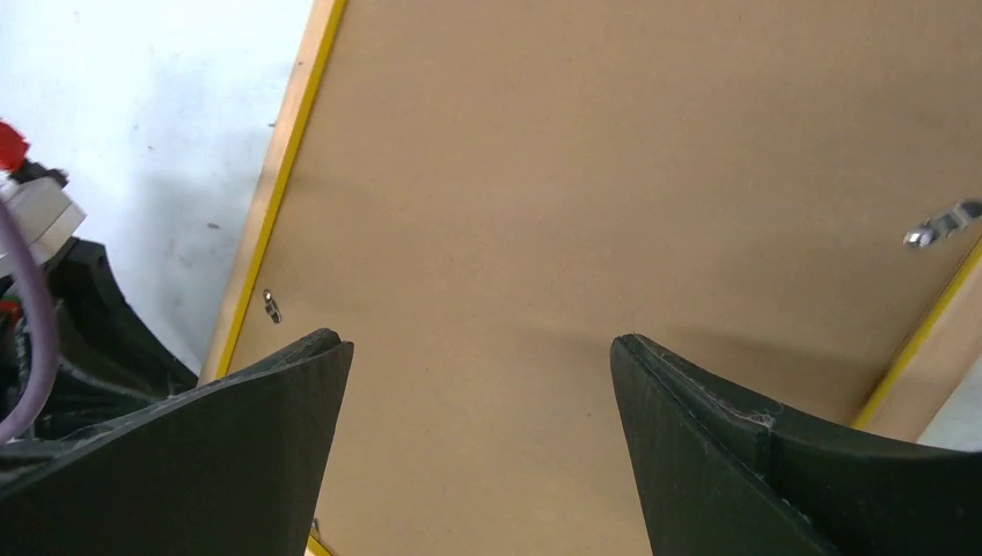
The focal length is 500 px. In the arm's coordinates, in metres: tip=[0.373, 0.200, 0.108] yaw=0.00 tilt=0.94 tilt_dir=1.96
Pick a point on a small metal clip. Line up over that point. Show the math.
Small metal clip: at (275, 313)
Where the gripper would land: (576, 310)
Gap right in the image ≈ -0.196 m
Gap up in the image ≈ -0.010 m
Image right, in the arm's axes = (cos(yaw), sin(yaw)) = (cos(0.00), sin(0.00)) = (1.000, 0.000)
Image up, in the arm's axes = (-sin(yaw), cos(yaw)) = (0.000, 1.000)
Move = gap right × image right + gap up × image up = -0.196 × (1.000, 0.000) + (-0.010) × (0.000, 1.000) = (-0.196, -0.010) m
Goal = tip + move = (0.373, 0.200) + (-0.196, -0.010) = (0.177, 0.190) m
Distance to move = √((-0.196)² + (-0.010)²) = 0.196 m
Lined up before the move (within 0.02 m)? 0.196 ≥ 0.02, so no
